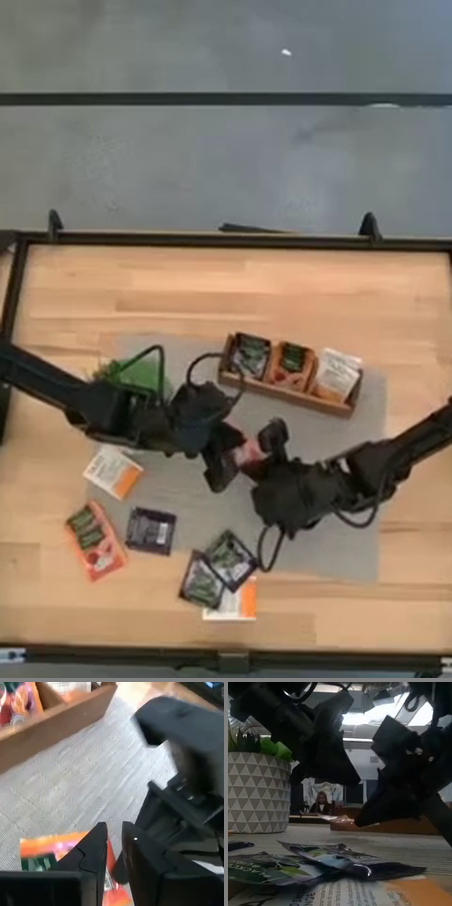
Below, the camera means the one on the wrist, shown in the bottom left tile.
tool-frame move to the wooden box at (x=0, y=747): 0.08 meters to the left / 0.04 meters up / 0.07 meters forward
